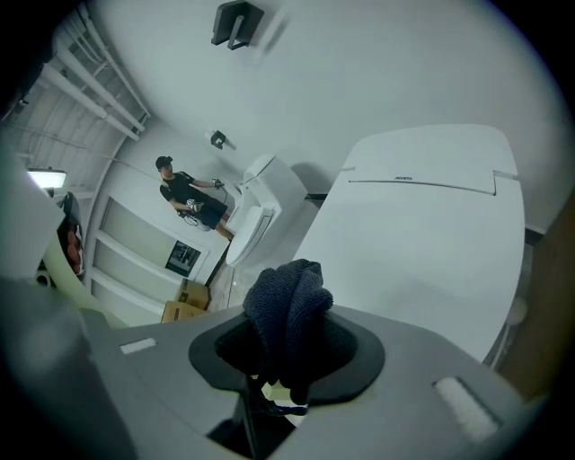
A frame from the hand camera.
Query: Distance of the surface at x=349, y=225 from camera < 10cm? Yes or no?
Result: no
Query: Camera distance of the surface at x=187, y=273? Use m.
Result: 2.457m
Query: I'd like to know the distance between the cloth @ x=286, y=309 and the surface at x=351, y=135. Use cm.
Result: 66.2cm
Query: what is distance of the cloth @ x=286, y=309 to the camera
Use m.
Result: 0.081m
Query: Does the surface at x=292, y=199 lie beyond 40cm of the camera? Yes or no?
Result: yes
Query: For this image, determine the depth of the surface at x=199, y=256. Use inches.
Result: 96.4in
